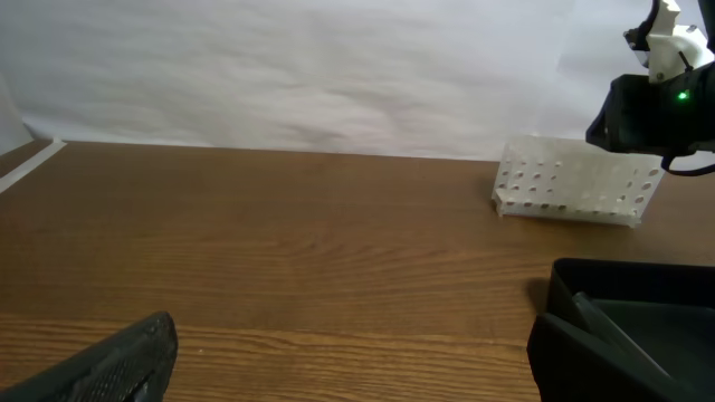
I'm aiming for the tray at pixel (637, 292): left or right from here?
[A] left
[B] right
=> [B] right
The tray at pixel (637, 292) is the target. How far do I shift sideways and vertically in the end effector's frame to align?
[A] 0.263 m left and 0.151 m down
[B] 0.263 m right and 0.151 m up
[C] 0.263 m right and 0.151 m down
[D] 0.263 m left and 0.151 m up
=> [C] 0.263 m right and 0.151 m down
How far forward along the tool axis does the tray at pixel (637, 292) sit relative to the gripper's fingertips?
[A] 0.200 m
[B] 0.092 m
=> [A] 0.200 m
